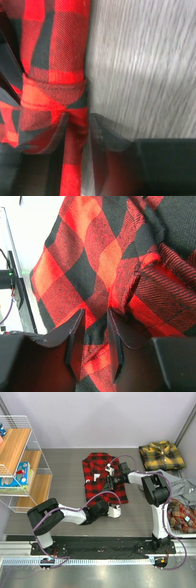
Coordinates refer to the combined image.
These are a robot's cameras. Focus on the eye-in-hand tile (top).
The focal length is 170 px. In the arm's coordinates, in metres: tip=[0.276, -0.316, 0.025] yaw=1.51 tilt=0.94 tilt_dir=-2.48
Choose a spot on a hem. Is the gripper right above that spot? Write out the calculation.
Hem: pixel (74, 162)
Spot straight below the gripper: (79, 116)
Offset right in the picture ≈ 0.002 m
Offset up in the picture ≈ -0.041 m
Picture right, in the arm's axes = (cos(yaw), sin(yaw)) = (cos(1.51), sin(1.51)) = (0.061, 0.998)
Picture up, in the arm's axes = (-sin(yaw), cos(yaw)) = (-0.998, 0.061)
Move = offset right × picture right + offset up × picture up = 0.002 × (0.061, 0.998) + (-0.041) × (-0.998, 0.061) = (0.041, -0.001) m
Goal = tip + move = (0.276, -0.316) + (0.041, -0.001) = (0.317, -0.317) m
Distance to move = √(0.041² + (-0.001)²) = 0.041 m
Lined up (within 0.02 m)? 0.041 ≥ 0.02, so no
